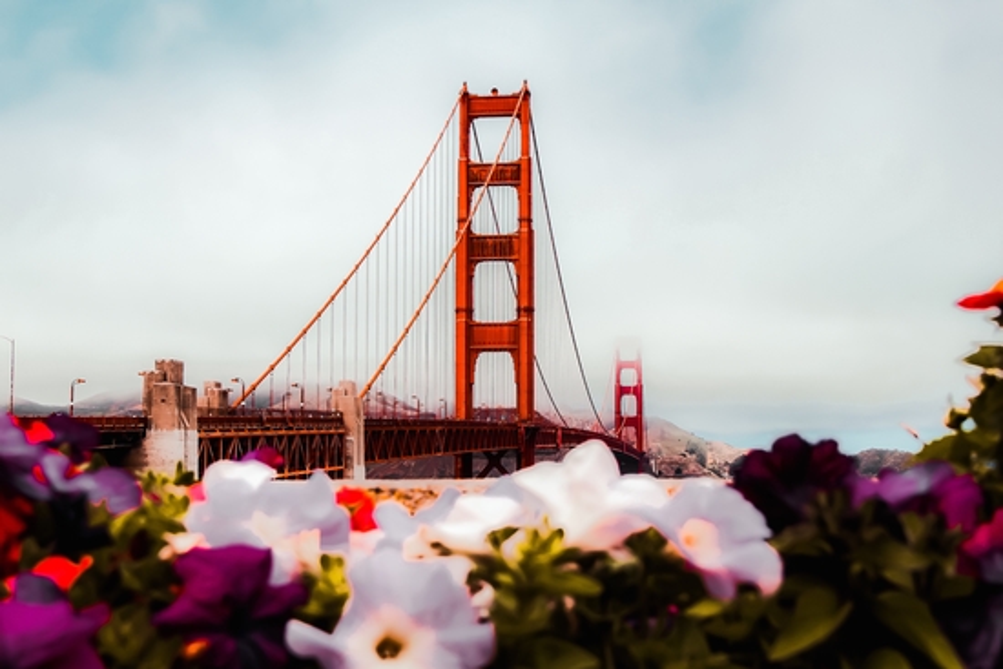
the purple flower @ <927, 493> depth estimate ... 700 mm.
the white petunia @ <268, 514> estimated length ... 77 mm.
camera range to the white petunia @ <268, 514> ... 718 mm.
